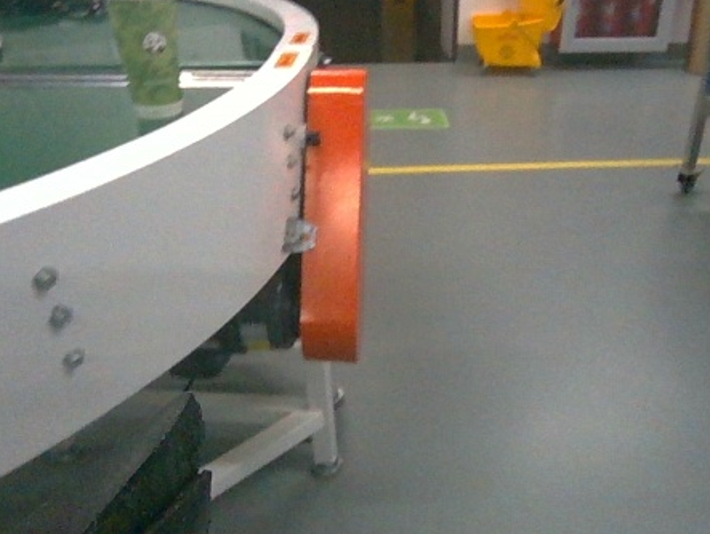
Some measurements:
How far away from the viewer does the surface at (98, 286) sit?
Approx. 24.7 inches
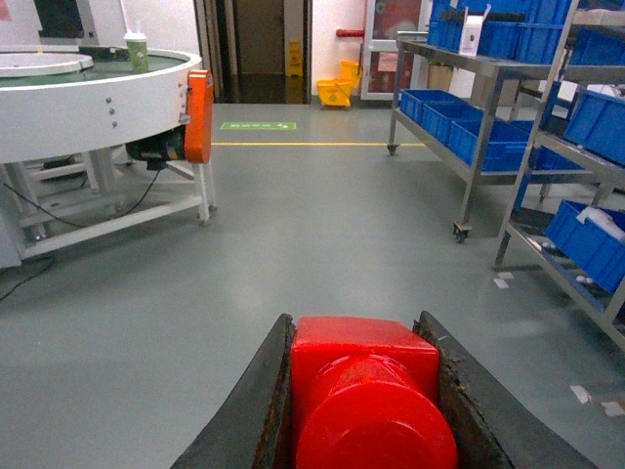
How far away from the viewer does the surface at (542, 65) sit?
Approx. 67.3 inches
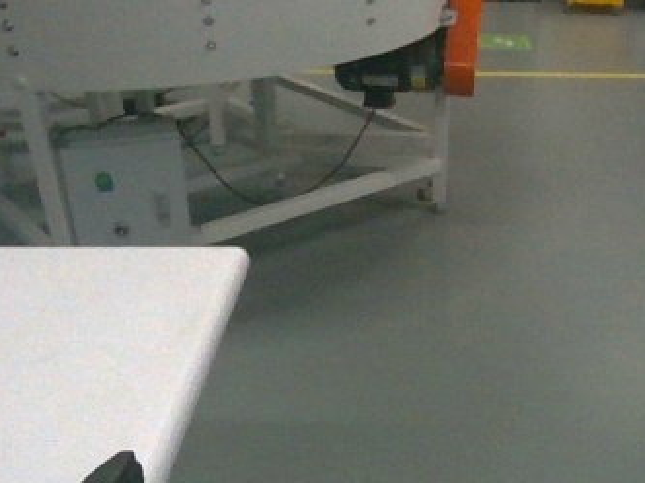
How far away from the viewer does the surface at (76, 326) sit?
Approx. 23.8 inches
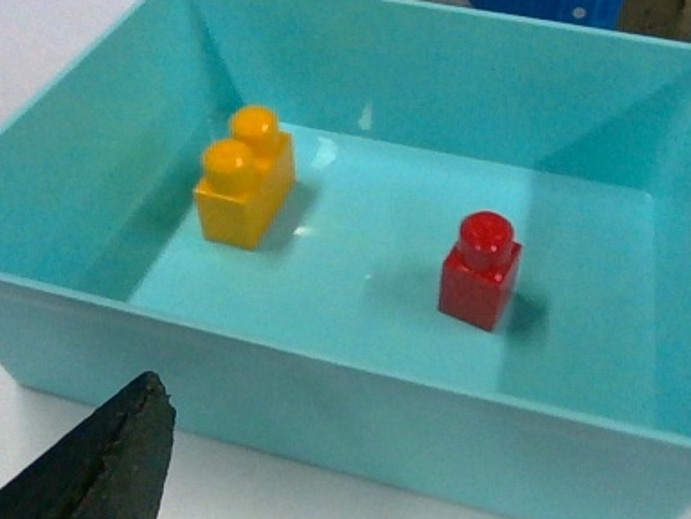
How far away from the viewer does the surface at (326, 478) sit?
Approx. 12.3 inches
